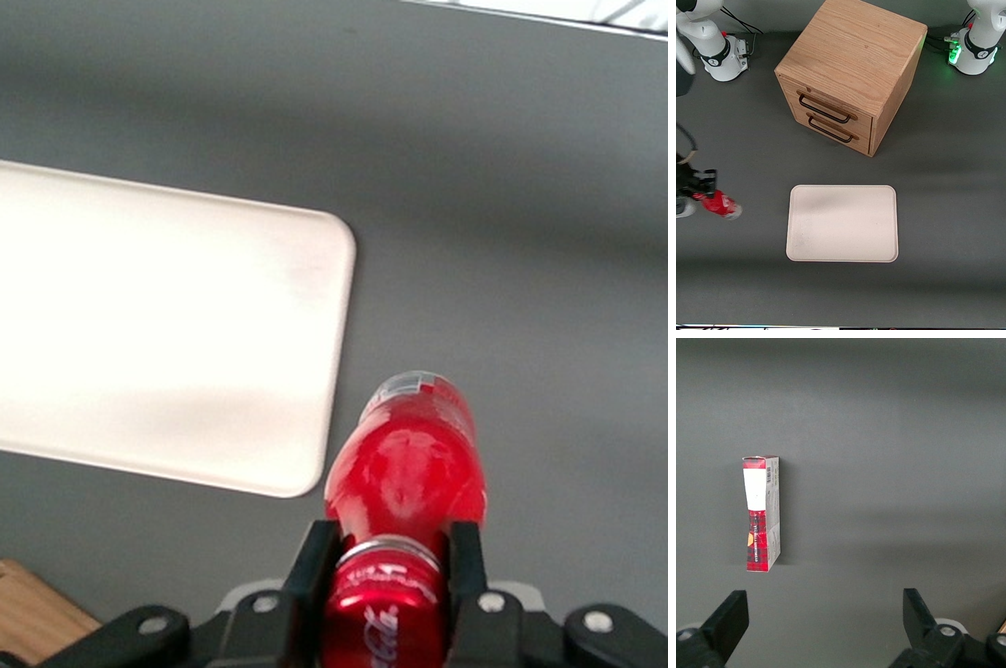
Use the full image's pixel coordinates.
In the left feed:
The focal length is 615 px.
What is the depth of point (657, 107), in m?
0.55
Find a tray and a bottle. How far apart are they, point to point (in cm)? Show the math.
Tray: at (131, 323), depth ≈ 56.8 cm
Bottle: at (399, 506), depth ≈ 15.0 cm
Difference across the image ≈ 27.3 cm
Depth difference = 56.8 − 15.0 = 41.8 cm
Straight-line distance = √(difference across the image² + depth difference²) = √(27.3² + 41.8²) = 49.9 cm
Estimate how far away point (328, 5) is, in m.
0.55
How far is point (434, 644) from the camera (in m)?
0.12
